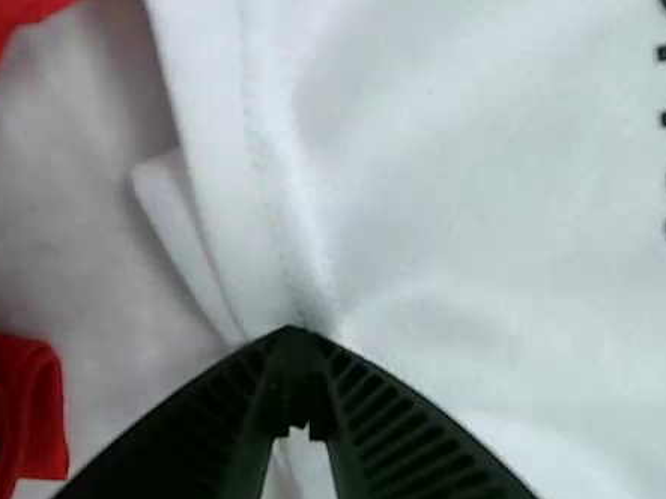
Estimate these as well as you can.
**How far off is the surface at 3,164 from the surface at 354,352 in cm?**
6.3cm

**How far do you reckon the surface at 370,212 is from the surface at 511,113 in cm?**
2.7cm

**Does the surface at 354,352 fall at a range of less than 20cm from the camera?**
yes

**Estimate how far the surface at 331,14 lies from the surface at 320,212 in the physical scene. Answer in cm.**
3.1cm

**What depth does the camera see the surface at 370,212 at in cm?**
11.1cm

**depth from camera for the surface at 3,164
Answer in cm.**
10.6cm

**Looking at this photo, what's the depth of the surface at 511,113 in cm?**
10.5cm

